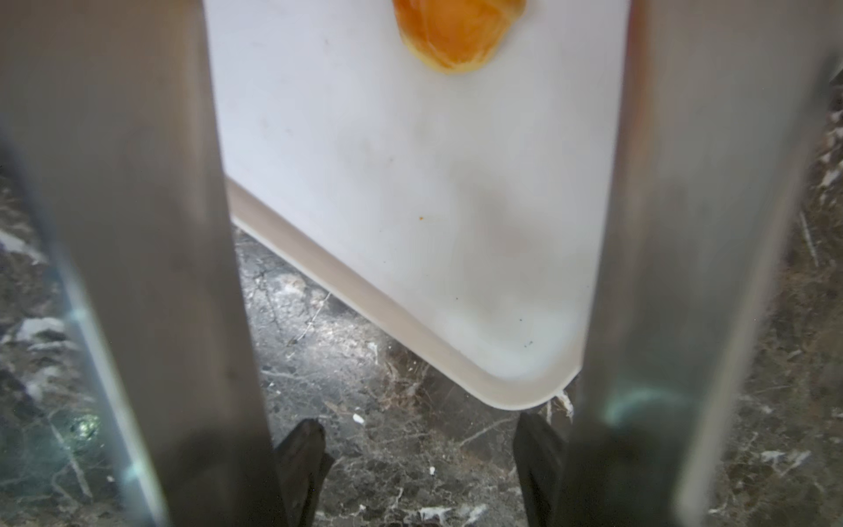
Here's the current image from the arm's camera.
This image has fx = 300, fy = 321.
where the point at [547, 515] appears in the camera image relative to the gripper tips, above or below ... below
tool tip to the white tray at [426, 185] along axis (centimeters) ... 7
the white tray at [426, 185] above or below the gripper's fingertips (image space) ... above
